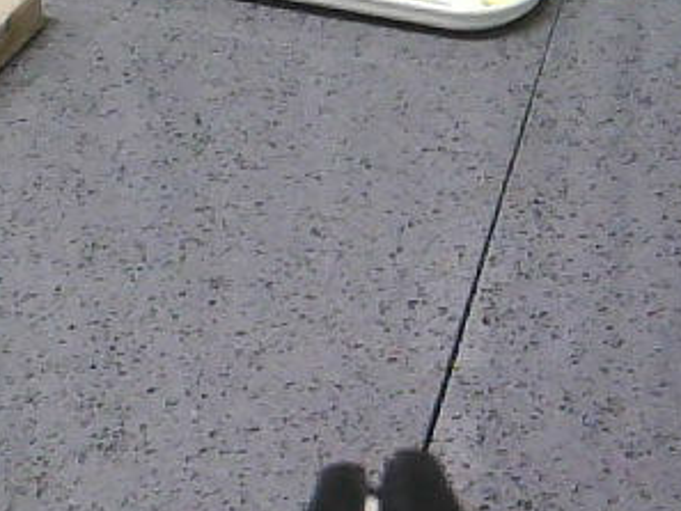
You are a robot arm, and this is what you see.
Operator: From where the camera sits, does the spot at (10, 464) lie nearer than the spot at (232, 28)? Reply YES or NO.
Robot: YES
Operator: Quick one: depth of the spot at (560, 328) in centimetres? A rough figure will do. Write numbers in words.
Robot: thirty-four centimetres
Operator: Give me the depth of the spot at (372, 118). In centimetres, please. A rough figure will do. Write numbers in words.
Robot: forty-three centimetres
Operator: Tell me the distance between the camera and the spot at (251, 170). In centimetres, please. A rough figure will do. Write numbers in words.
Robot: forty centimetres
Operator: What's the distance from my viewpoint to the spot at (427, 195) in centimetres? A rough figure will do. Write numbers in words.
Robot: thirty-nine centimetres
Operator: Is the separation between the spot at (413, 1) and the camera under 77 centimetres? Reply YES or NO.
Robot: YES
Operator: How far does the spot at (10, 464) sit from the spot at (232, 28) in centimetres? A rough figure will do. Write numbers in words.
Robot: twenty-three centimetres
